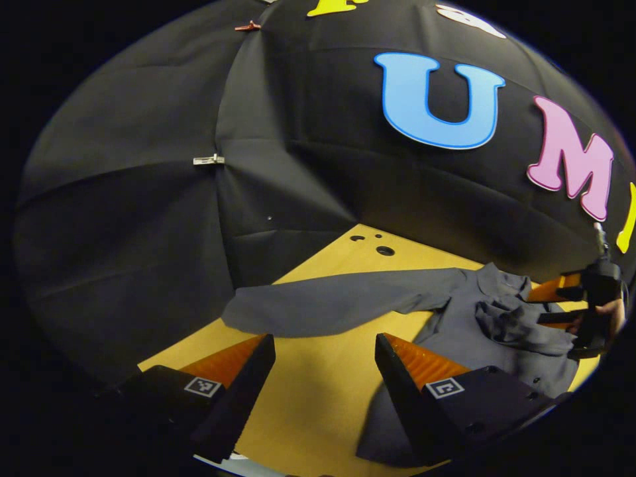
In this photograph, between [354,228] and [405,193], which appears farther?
[354,228]

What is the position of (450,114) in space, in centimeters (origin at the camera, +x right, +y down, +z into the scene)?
(31.0, -34.2, 34.8)

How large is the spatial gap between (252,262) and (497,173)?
79.5cm

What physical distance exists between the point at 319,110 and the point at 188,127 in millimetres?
376

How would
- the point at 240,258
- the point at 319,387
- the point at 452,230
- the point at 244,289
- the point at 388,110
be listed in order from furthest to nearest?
1. the point at 240,258
2. the point at 452,230
3. the point at 388,110
4. the point at 244,289
5. the point at 319,387

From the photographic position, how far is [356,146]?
534 mm

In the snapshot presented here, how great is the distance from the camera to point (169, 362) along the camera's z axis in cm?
19.7

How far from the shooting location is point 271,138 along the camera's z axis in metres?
0.597

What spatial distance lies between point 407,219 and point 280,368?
0.551m

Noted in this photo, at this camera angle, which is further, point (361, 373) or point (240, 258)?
point (240, 258)

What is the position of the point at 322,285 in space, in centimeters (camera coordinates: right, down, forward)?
(0.9, 10.5, 40.7)

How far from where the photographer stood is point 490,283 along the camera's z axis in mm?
429

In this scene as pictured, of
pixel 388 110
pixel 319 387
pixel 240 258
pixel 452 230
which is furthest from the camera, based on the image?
pixel 240 258

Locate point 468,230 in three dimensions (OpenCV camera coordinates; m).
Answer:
(0.425, -0.030, 0.492)

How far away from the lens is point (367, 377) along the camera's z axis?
0.730ft

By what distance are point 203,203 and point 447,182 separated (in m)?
0.671

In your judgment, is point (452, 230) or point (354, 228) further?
point (354, 228)

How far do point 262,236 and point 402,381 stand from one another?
0.658 meters

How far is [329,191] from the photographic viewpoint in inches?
26.51

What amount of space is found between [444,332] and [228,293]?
26.67 inches

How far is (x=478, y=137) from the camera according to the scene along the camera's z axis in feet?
1.110

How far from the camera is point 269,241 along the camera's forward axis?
70.6 centimetres

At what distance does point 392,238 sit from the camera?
0.629 metres
